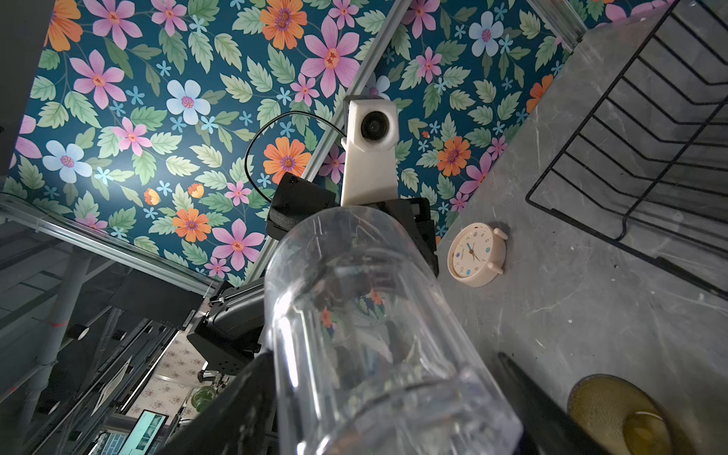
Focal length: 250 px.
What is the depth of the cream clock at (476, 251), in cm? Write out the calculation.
Actual span ≈ 12.8 cm
Edges: (472, 286), (481, 222)
Span in pixels = √((481 - 472)² + (286 - 222)²) = 65 px
Depth = focal length × actual span / span in pixels = 250 × 12.8 / 65 = 49.2 cm
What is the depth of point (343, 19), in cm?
57.1
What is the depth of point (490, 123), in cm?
69.7
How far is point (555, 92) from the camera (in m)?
0.586
